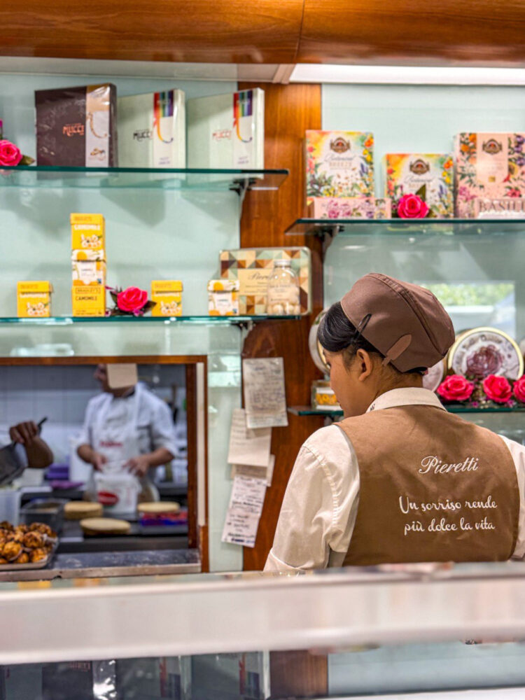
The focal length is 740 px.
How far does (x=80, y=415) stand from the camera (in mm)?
5891

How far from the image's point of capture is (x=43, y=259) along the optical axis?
2721mm

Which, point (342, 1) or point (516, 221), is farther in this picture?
point (516, 221)

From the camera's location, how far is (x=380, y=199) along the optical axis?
104 inches

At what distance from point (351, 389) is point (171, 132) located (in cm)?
135

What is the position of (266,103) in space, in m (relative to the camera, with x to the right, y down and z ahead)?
(0.01, -0.93, 2.79)

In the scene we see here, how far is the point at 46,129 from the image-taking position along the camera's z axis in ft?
8.37

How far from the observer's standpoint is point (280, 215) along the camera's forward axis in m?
2.80

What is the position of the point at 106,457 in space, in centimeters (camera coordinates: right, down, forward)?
(-104, 72, 496)

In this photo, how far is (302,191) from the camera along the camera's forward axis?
9.23ft

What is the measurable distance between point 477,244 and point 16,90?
1.83 meters

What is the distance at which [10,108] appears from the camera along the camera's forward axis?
8.84 feet

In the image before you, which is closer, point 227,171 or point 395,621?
point 395,621

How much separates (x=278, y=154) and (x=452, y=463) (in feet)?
5.48

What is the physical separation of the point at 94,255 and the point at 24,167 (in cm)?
38

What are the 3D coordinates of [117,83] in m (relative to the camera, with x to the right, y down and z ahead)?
(-0.53, -0.98, 2.72)

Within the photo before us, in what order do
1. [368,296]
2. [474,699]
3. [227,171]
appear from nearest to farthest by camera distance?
[474,699] → [368,296] → [227,171]

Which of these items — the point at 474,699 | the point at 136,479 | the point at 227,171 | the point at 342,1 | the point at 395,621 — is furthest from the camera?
the point at 136,479

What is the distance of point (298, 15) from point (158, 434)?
3132 mm

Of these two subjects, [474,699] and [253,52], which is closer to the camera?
[474,699]

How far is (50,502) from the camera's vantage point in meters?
4.25

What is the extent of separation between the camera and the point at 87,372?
592 centimetres

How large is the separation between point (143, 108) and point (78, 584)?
2.26m
